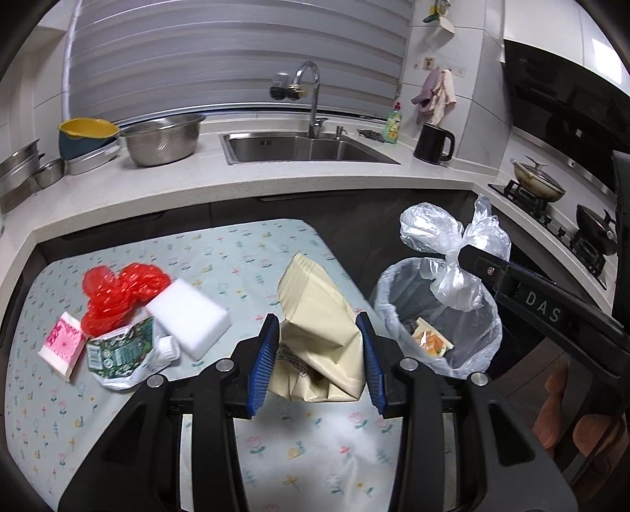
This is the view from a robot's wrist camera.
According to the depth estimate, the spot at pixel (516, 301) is 8.2 cm from the camera.
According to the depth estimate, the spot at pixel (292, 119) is 96.4 cm from the camera.
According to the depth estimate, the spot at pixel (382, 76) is 100.9 cm from the camera.
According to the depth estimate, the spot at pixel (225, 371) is 6.9 cm from the camera.
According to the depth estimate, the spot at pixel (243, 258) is 39.5 cm from the camera.
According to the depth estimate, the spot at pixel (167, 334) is 24.0 cm from the camera.
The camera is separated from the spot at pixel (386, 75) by 100.8 cm.
